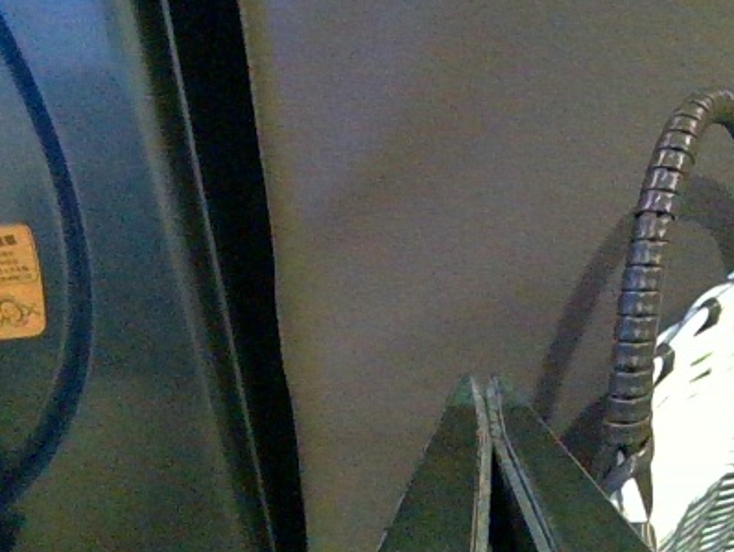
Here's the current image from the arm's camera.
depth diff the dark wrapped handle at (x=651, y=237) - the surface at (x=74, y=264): -146 mm
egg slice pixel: No egg slice in view
